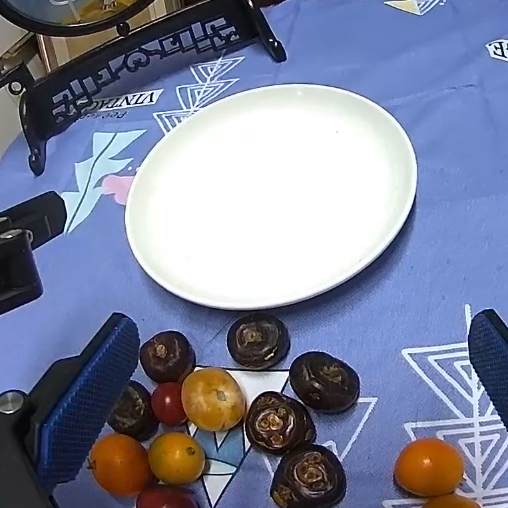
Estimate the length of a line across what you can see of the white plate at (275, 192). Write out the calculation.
True size ≈ 25.0 cm
Edge pixels: (127, 235), (415, 157)
Size in the image = √((415 − 127)² + (235 − 157)²) = 298 px
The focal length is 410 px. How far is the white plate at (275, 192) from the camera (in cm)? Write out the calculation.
Distance = focal length × true size / size in the image = 410 × 25.0 / 298 = 34.4 cm
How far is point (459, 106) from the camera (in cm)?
40.2
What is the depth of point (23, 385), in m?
0.272
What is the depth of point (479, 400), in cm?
22.4
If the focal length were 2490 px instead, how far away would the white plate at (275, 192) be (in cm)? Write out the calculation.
Distance = focal length × true size / size in the image = 2490 × 25.0 / 298 = 208.9 cm
